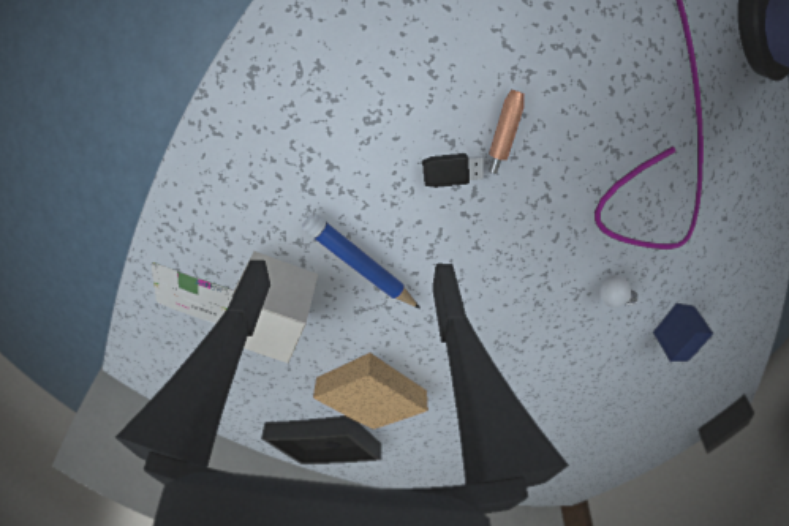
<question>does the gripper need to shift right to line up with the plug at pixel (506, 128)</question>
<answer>yes</answer>
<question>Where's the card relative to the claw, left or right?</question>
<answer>left</answer>
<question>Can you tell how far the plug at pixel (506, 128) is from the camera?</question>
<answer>~0.173 m</answer>
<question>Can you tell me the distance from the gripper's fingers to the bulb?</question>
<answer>~0.230 m</answer>
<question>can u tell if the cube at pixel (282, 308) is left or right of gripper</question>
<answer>left</answer>
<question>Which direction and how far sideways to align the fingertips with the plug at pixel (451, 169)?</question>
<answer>right by 0.053 m</answer>
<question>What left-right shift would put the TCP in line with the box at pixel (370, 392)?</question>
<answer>right by 0.006 m</answer>
